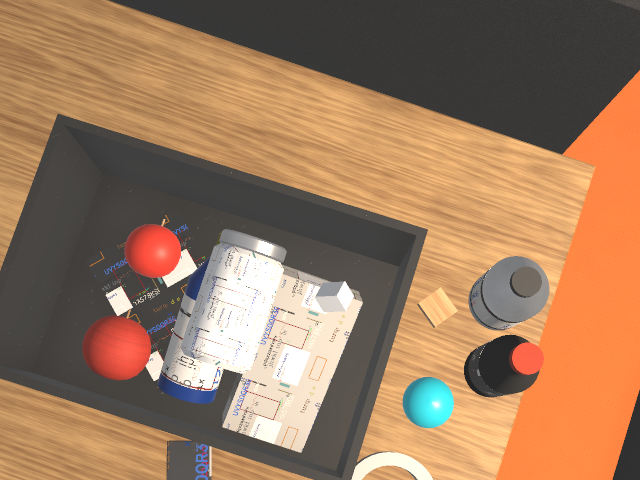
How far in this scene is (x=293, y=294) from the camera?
4.004ft

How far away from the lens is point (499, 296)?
1.192 metres

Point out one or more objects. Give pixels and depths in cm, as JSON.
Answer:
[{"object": "block", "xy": [437, 307], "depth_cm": 131.6}]

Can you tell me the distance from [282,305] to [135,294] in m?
0.184

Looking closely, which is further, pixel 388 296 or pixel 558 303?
pixel 558 303

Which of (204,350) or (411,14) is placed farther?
(411,14)

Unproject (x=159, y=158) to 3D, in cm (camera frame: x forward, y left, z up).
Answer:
(115.2, 15.9, 8.1)

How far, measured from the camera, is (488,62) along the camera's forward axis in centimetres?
149.6

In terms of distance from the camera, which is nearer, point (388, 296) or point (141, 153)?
point (141, 153)

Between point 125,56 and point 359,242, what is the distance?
1.214 feet

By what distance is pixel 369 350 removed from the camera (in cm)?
132.1

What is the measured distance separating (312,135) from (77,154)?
28.7 cm

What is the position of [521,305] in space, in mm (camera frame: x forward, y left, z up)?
(1185, -206, -67)

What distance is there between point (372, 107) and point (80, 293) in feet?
1.321

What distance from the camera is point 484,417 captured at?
4.307 ft

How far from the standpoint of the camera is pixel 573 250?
7.099ft

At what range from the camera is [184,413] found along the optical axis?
1.307 metres

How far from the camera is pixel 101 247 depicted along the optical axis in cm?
133.7
